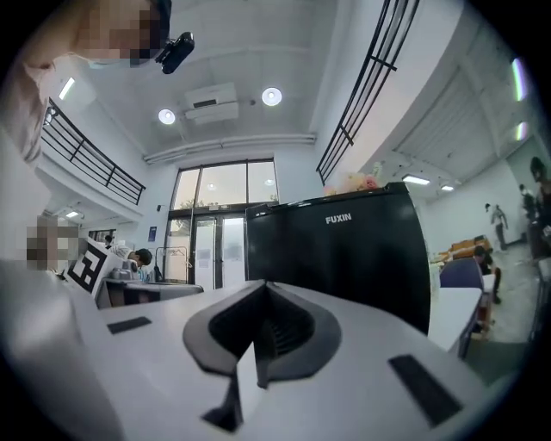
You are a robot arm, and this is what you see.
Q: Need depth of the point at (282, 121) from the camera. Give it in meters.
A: Roughly 3.917 m.
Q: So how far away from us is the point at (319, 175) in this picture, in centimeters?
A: Roughly 369.2 cm.
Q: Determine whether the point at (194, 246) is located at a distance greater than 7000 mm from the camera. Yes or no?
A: no
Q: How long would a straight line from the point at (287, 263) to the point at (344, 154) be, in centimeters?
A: About 309.1 cm.
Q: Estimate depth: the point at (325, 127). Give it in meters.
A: Around 3.009 m.
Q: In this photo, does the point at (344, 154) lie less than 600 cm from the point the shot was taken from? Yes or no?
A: yes
